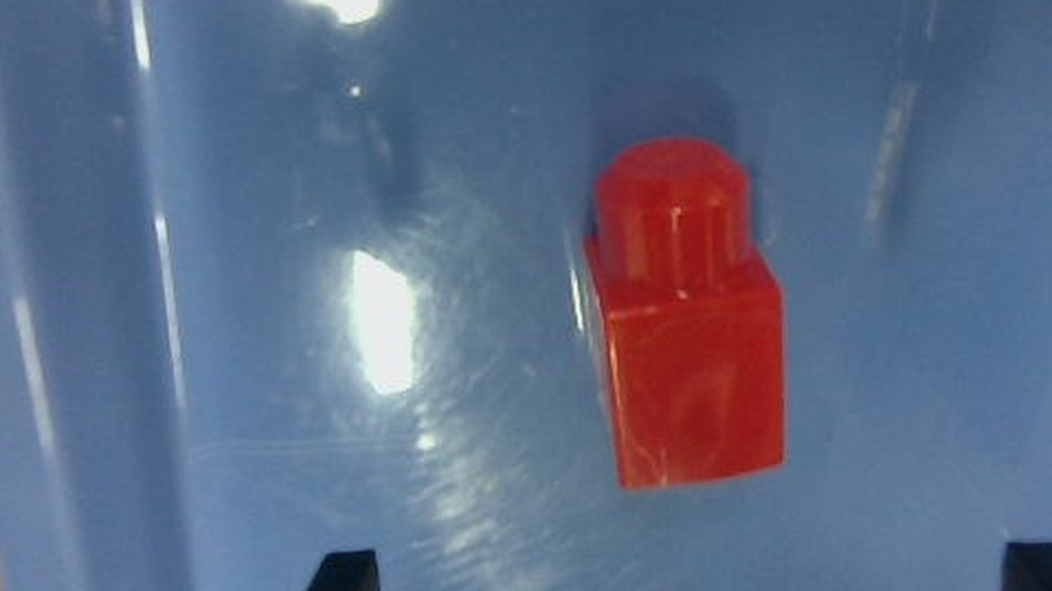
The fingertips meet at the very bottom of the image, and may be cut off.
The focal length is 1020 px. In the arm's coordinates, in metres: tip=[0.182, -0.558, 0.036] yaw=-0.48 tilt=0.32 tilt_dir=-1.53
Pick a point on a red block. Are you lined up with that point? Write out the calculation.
Red block: at (684, 288)
Going straight down, the gripper lands at: (661, 499)
Error right in the image ≈ 0.005 m
Error up in the image ≈ 0.039 m
Image right, in the arm's axes = (cos(yaw), sin(yaw)) = (cos(-0.48), sin(-0.48)) = (0.887, -0.462)
Image up, in the arm's axes = (-sin(yaw), cos(yaw)) = (0.462, 0.887)
Move = error right × image right + error up × image up = 0.005 × (0.887, -0.462) + 0.039 × (0.462, 0.887) = (0.022, 0.032) m
Goal = tip + move = (0.182, -0.558) + (0.022, 0.032) = (0.204, -0.526) m
Length of the move = √(0.022² + 0.032²) = 0.039 m
Lined up (within 0.02 m)? 0.039 ≥ 0.02, so no
